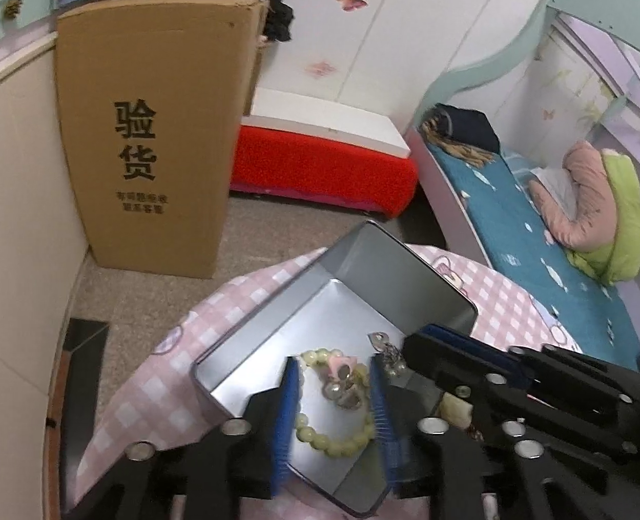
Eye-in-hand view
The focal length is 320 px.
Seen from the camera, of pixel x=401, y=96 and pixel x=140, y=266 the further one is pixel x=401, y=96.
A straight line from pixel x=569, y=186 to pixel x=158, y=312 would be 181.3 cm long.
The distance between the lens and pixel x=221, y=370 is 15.2 cm.
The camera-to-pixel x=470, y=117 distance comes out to 121.2 cm.
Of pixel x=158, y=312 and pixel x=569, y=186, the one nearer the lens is pixel x=158, y=312.
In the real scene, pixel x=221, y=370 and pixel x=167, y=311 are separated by 88.4 cm, point to point.
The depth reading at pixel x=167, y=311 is 91.6 cm.
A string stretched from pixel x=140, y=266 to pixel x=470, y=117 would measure 146.0 cm.
